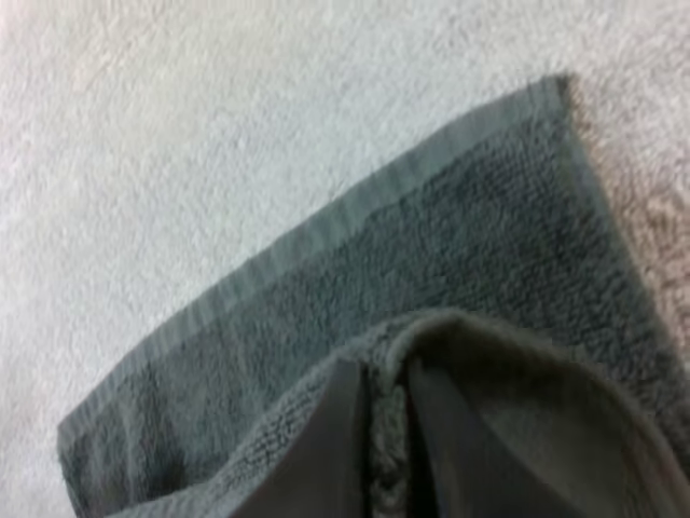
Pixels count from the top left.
The z-distance from the camera to pixel [544, 209] is 4.8 inches.
Along the camera's viewing axis, pixel [482, 120] is 6.2 inches out.
The estimated distance from pixel [487, 356] to pixel [168, 428] is 4.9 inches.
The segment joining pixel [192, 72] and pixel [357, 76] has a length of 3.2 inches.
